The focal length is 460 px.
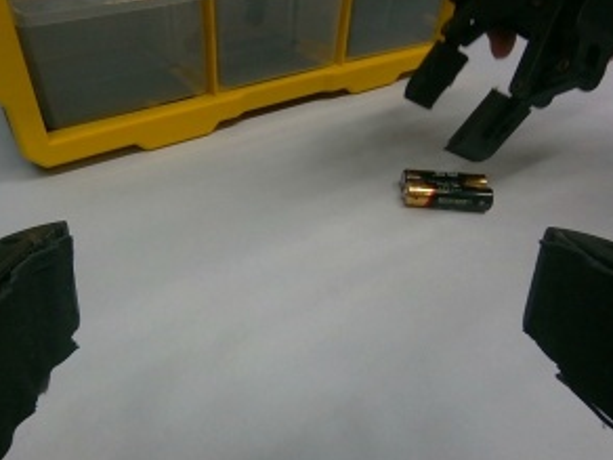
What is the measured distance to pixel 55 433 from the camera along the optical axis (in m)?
0.158

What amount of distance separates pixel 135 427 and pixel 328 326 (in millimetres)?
91

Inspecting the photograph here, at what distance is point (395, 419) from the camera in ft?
0.585

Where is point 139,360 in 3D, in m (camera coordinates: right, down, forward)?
(-0.070, 0.055, 0.185)

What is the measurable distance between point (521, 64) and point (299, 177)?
5.40 inches

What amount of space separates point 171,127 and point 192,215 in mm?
86

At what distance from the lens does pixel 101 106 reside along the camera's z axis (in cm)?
28.3

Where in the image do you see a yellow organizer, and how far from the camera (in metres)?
[129, 131], 0.293 metres

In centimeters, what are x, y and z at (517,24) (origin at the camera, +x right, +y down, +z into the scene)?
(12.1, -11.9, 27.4)

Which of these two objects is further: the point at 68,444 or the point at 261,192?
the point at 261,192

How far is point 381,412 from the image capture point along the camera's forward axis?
180mm

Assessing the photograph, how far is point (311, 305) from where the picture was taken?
21.7cm

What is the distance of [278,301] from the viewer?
21.8cm

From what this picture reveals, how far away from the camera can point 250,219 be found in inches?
10.35

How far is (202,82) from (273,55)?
6.3cm

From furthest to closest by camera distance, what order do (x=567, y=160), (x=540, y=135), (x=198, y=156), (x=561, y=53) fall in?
(x=540, y=135) > (x=567, y=160) > (x=198, y=156) > (x=561, y=53)

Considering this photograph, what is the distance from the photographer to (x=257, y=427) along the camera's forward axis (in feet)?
0.556
